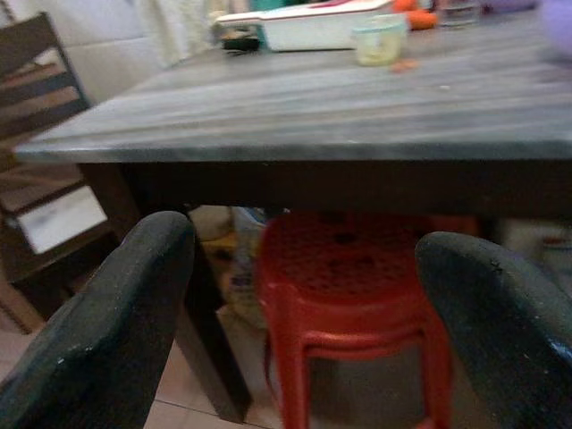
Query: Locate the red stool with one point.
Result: (353,296)
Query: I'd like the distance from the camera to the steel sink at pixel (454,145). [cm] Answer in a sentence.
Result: I can't spot any steel sink.
